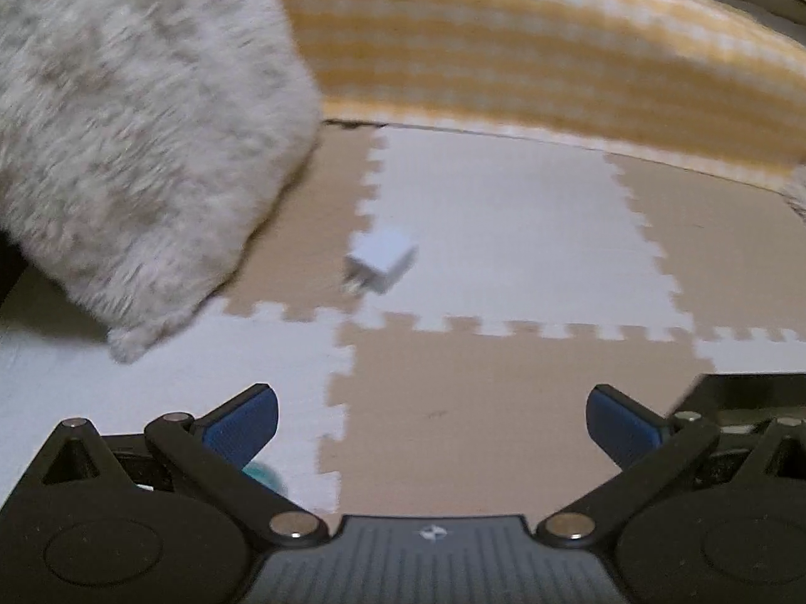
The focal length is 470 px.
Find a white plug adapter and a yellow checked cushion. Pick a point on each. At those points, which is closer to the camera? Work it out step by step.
White plug adapter: pixel (380, 260), depth ≈ 34.9 cm
Yellow checked cushion: pixel (528, 29), depth ≈ 43.3 cm
Depths: 34.9 < 43.3
Answer: white plug adapter
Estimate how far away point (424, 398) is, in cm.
29.7
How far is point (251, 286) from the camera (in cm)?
34.6
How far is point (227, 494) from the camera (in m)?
0.067
